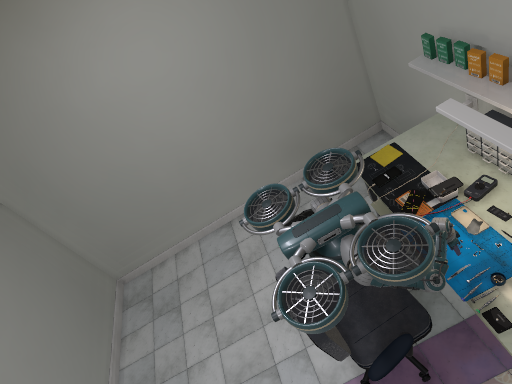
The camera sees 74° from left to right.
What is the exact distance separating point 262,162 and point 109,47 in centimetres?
156.9

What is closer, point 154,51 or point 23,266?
point 154,51

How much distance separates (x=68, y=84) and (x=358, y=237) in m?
2.268

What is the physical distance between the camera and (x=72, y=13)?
216.4 centimetres

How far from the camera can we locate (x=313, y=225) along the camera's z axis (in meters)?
1.304

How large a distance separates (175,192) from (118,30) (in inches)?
55.67

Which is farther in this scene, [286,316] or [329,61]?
[329,61]

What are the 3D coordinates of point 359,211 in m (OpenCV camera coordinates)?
(0.391, 0.074, 1.274)

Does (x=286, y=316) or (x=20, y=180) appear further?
(x=20, y=180)

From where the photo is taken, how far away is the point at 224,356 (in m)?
2.538

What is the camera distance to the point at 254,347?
2.473 metres

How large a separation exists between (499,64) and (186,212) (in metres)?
2.672

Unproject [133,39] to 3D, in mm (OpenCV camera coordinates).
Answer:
(-851, -1059, 2339)

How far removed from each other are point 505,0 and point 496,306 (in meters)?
1.197

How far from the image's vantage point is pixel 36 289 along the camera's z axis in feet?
8.592

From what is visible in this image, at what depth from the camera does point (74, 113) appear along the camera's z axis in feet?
8.257

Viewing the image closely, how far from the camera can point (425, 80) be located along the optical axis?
2.175 meters

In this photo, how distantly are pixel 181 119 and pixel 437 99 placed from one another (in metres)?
1.876

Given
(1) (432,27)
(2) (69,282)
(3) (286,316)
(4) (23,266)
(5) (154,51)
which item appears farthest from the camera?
(2) (69,282)

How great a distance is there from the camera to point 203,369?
2.548m

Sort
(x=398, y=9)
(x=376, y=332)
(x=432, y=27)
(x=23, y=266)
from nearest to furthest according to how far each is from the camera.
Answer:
(x=376, y=332) → (x=432, y=27) → (x=398, y=9) → (x=23, y=266)

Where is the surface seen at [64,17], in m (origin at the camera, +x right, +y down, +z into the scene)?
(-1.231, -1.122, 2.165)

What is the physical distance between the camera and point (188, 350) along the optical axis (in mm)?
2721
